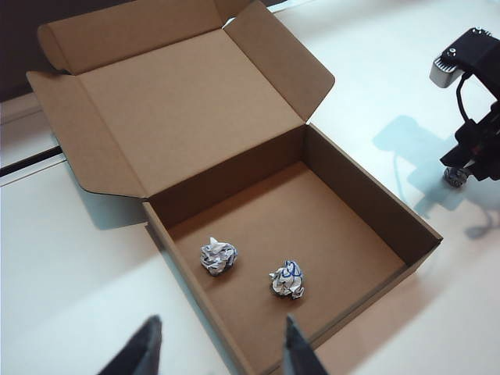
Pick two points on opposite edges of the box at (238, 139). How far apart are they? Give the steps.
Physical span: about 24.7 cm
Edges: (146, 211), (327, 70)
Apparent span = sqrt((327 - 146)^2 + (211 - 70)^2) = 229 px
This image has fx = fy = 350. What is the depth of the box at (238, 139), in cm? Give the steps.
Distance = focal length * physical span / apparent span = 350 * 24.7 / 229 = 37.8 cm
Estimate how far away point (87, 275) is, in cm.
34.8
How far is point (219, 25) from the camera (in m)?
0.47
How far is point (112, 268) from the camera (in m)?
0.35
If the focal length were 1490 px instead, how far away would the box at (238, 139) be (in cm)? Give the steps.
Distance = focal length * physical span / apparent span = 1490 * 24.7 / 229 = 160.7 cm
